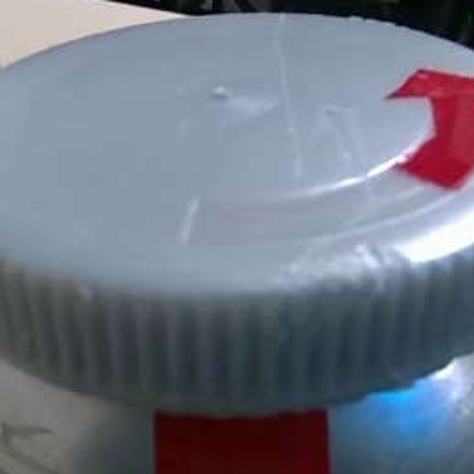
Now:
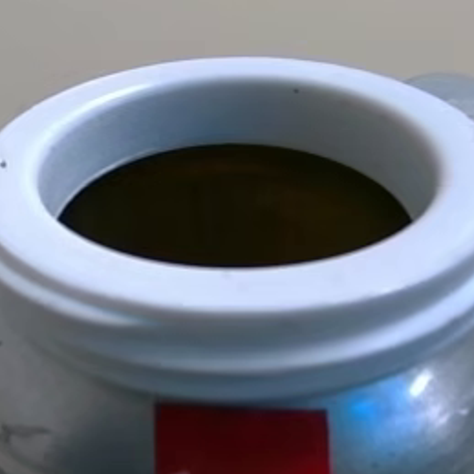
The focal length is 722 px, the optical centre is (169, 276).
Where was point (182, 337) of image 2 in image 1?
moved
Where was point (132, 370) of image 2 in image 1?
moved
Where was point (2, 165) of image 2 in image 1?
moved
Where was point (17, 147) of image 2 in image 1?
moved
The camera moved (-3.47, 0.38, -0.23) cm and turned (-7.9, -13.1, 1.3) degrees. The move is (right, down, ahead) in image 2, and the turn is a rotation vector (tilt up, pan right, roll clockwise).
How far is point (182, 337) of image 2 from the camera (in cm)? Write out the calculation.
In image 1: it moved, so can't triangulate
Estimated depth ≈ 5.9 cm
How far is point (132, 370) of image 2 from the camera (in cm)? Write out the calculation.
In image 1: it moved, so can't triangulate
Estimated depth ≈ 6.1 cm
